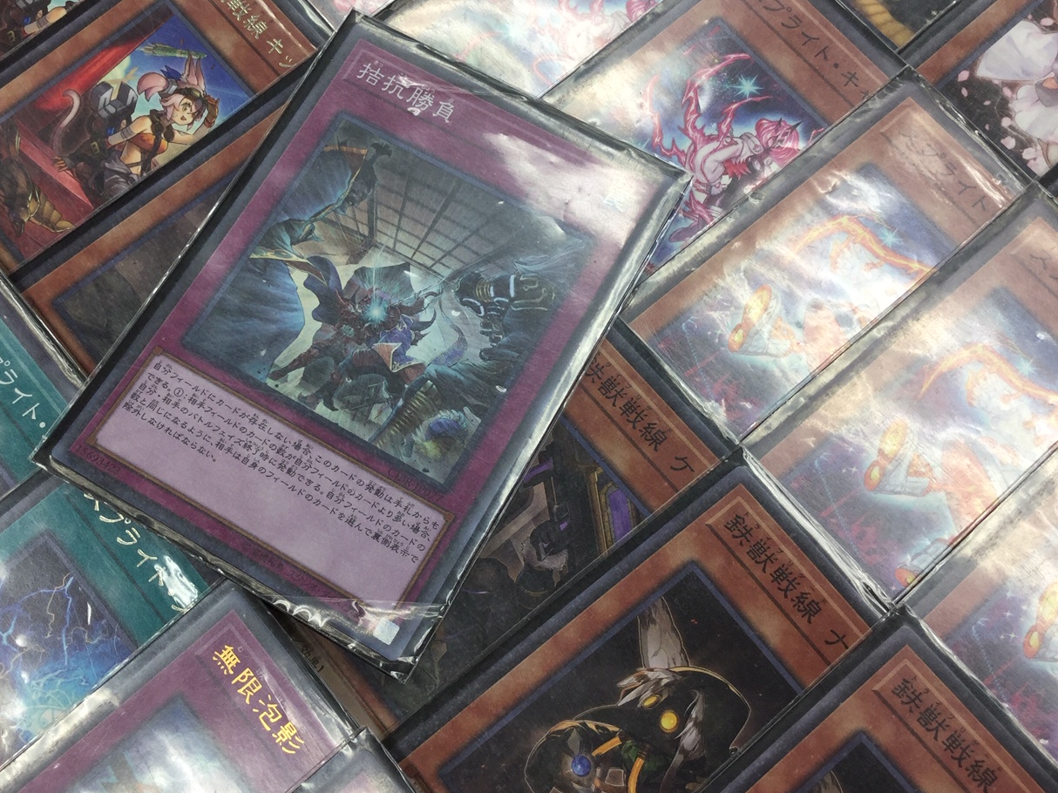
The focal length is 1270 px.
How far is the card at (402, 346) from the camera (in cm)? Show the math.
Endpoints: (499, 86), (220, 569)
Physical size ≈ 8.5 cm
Size in pixels = √((499 - 220)² + (569 - 86)²) = 558 px
Distance = focal length · physical size / size in pixels = 1270 · 8.5 / 558 = 19.3 cm
